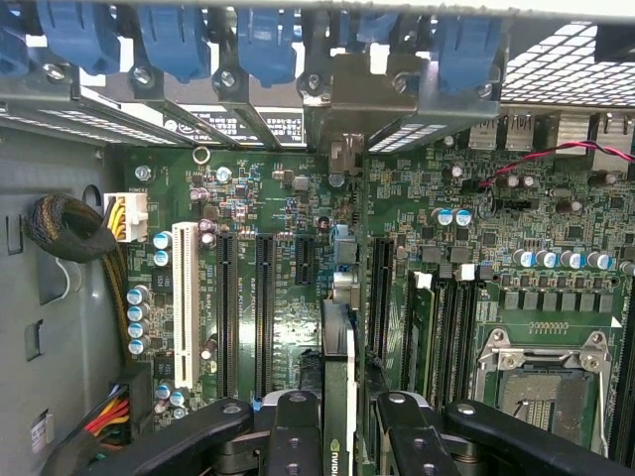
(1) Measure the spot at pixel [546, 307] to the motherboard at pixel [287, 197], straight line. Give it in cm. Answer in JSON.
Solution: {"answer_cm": 15.3}
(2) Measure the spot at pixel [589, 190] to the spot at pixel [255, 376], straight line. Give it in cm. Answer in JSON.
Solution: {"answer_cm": 20.6}
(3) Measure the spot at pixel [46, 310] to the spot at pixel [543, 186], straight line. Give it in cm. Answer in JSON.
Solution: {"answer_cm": 24.2}
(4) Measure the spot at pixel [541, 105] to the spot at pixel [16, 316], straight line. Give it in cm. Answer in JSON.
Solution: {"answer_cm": 22.6}
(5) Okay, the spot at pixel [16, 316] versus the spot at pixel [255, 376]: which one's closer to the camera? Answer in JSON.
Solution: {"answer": "spot at pixel [16, 316]"}
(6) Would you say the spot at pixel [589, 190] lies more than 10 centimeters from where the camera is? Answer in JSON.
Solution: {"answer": true}
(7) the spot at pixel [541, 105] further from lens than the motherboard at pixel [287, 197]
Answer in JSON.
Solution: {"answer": false}
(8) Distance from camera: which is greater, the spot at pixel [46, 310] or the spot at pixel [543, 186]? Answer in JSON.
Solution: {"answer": "spot at pixel [543, 186]"}
